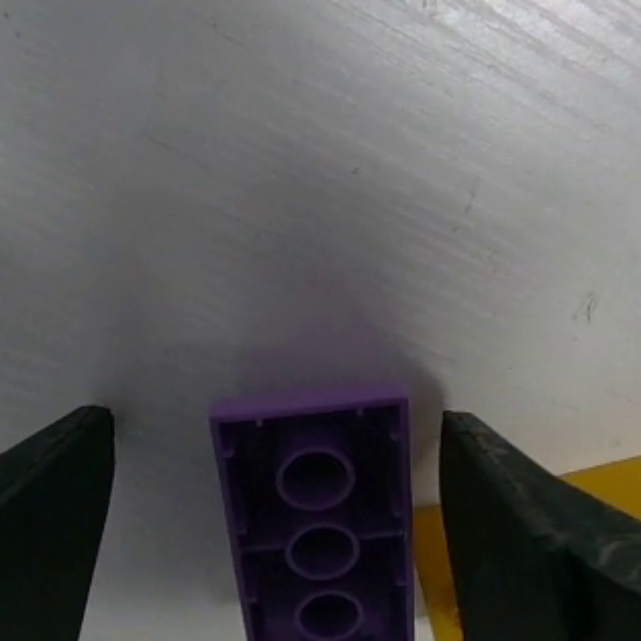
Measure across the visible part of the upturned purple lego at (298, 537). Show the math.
Physical size ≈ 3.1 cm
Edge pixels: (232, 544), (409, 528)
Apparent size = √((409 − 232)² + (544 − 528)²) = 178 px
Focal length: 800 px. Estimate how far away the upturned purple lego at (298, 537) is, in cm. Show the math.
Distance from the camera = focal length × physical size / apparent size = 800 × 3.1 / 178 = 13.9 cm
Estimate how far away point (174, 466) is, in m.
0.16
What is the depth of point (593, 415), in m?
0.16
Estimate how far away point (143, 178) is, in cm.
13.1
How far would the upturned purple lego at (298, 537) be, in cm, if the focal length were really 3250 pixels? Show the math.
Distance from the camera = focal length × physical size / apparent size = 3250 × 3.1 / 178 = 56.6 cm
